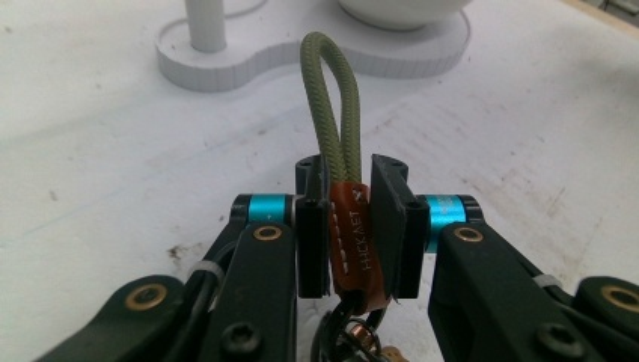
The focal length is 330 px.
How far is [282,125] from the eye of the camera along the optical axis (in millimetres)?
181

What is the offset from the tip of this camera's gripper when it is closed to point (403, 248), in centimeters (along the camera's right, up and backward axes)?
(1.1, -0.9, 3.4)

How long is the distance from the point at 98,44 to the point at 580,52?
0.399 m

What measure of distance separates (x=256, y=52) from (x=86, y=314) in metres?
0.155

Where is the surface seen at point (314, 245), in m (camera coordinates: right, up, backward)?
(-0.001, -0.016, -0.081)

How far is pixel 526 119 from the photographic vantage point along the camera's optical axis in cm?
22.4

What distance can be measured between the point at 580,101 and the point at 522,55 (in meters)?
0.063

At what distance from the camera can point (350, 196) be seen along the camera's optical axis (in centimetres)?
10.4

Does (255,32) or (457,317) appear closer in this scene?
(457,317)

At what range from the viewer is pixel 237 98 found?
0.615ft

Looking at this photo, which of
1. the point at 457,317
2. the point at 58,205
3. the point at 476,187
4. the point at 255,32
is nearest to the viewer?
the point at 457,317

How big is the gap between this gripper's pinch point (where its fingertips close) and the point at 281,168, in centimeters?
5.9

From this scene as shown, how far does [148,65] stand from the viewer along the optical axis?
0.192 m

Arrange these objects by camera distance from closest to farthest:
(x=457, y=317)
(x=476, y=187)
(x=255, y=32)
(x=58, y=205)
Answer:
(x=457, y=317), (x=58, y=205), (x=476, y=187), (x=255, y=32)

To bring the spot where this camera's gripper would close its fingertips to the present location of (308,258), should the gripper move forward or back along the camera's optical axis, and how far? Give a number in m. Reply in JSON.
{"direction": "back", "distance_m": 0.032}

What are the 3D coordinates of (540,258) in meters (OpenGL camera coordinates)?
(0.106, -0.037, -0.156)

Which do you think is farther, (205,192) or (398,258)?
(205,192)

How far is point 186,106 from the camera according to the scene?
17.7cm

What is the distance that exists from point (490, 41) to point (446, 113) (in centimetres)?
12.9

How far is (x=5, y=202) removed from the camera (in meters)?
0.129

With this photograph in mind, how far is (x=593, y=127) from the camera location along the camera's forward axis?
0.233 m

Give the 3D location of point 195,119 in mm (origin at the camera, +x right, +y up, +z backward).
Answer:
(-66, 32, -172)

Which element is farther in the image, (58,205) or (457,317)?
(58,205)

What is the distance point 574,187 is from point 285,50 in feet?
0.637

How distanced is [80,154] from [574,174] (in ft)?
0.887

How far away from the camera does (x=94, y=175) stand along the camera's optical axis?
0.143 metres

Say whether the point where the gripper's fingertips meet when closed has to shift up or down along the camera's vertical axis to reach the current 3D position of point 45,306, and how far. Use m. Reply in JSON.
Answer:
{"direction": "down", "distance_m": 0.035}
